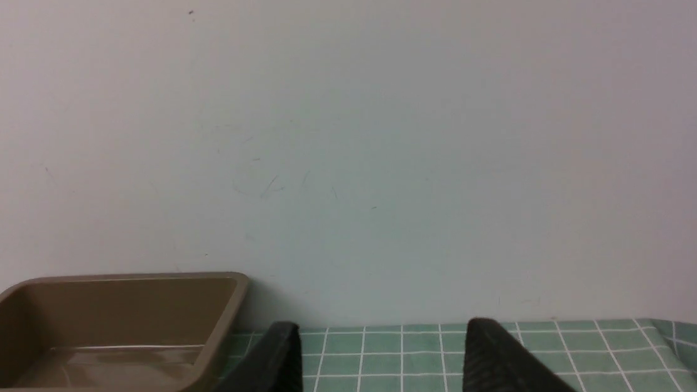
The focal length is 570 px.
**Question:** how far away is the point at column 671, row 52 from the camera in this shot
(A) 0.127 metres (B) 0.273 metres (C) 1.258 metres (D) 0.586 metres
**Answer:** (D) 0.586 metres

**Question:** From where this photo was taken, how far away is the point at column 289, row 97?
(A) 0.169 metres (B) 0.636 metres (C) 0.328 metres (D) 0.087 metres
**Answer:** (B) 0.636 metres

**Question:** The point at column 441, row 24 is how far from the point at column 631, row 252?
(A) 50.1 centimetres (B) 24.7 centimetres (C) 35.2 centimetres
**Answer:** (C) 35.2 centimetres

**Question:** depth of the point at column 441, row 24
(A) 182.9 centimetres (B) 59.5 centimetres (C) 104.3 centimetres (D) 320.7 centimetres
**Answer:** (B) 59.5 centimetres

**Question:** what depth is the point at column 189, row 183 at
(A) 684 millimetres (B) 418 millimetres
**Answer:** (A) 684 millimetres

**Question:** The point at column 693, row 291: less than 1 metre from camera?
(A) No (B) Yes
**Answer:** (B) Yes

